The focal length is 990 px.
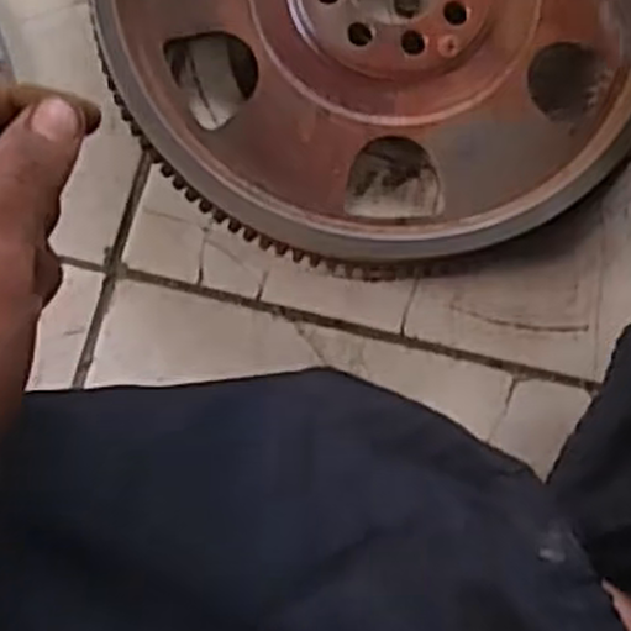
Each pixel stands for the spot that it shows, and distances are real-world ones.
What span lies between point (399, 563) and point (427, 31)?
28.4 centimetres

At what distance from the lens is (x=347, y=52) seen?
1.740 ft

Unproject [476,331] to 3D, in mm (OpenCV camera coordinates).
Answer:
(90, 9, 547)

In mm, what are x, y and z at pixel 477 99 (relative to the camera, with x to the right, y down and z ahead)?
(89, -119, 531)

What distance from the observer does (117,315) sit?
55.7 centimetres

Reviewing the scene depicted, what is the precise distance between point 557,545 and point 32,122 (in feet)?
0.933

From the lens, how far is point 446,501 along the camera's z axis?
1.438 ft

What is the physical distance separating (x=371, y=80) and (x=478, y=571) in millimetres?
262

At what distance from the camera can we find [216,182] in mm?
509

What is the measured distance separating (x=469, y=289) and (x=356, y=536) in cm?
19.0

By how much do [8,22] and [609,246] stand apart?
14.05 inches

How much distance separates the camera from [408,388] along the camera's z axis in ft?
1.791

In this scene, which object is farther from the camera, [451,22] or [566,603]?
[451,22]

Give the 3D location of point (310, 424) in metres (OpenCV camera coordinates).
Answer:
(-0.001, 0.045, 0.436)

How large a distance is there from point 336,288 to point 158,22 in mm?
171

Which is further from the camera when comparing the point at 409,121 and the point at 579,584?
the point at 409,121

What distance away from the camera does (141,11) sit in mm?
523

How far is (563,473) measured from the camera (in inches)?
18.67

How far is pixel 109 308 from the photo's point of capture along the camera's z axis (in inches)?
21.93

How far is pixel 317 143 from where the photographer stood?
52.9 cm
